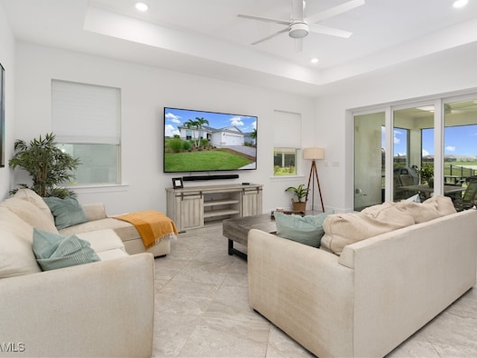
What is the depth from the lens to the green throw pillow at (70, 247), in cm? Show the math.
Edges: (33, 252), (96, 252)
Actual size parallel to the image plane ≈ 34.2 cm
Size in the image = 96 - 33 = 63 px
Focal length ≈ 280 px
Depth = focal length · actual size / size in the image = 280 · 34.2 / 63 = 152.0 cm
